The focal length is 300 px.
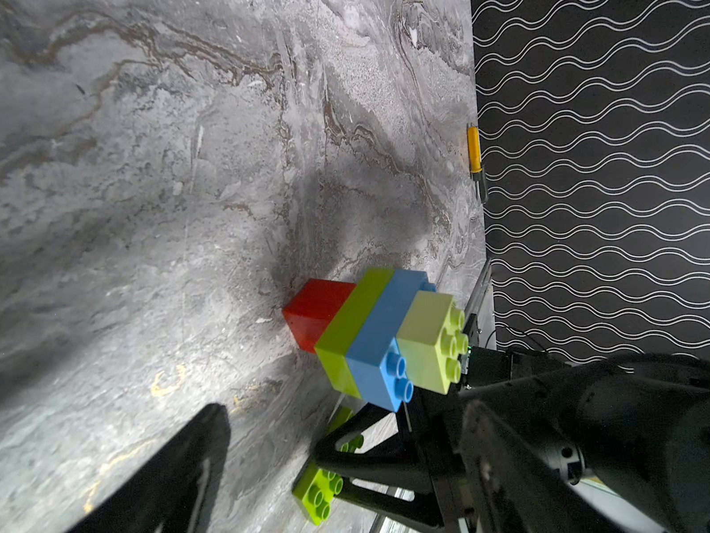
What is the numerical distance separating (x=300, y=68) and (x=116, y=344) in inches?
6.82

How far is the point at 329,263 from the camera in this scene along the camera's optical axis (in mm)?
220

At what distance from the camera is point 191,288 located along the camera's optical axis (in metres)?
0.136

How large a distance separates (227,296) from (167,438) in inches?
2.44

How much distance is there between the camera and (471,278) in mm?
590

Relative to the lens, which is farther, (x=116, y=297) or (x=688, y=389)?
(x=688, y=389)

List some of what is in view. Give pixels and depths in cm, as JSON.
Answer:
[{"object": "blue block", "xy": [370, 336], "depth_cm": 14.8}]

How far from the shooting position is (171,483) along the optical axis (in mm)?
68

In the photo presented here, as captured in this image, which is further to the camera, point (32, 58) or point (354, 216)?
point (354, 216)

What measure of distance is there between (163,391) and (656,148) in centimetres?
74.2

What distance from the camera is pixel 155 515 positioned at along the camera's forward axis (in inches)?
2.49

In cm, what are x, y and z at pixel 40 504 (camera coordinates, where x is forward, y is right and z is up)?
(9.9, -10.4, -7.4)

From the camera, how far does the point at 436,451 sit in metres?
0.197

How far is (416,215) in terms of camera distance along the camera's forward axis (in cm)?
35.4

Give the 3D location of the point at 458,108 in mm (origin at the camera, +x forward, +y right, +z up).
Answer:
(475, 166, 240)

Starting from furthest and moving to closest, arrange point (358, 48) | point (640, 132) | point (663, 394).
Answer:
point (640, 132)
point (358, 48)
point (663, 394)

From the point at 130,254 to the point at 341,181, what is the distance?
147 millimetres

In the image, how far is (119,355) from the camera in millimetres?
114
